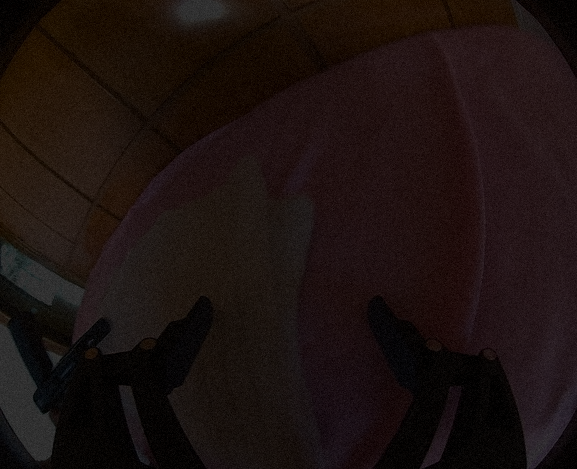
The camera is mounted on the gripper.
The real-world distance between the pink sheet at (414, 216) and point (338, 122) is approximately 0.140 m.
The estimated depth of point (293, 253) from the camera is 0.153 m.
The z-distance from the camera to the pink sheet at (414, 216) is 0.123 m.
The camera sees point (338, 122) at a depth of 0.207 m.
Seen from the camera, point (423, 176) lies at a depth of 0.130 m.
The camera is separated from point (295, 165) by 0.212 m.
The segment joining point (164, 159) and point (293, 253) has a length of 0.500 m.
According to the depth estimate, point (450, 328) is 0.084 m from the camera.
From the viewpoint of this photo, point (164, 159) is 0.478 m away.
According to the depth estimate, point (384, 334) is 0.087 m from the camera.
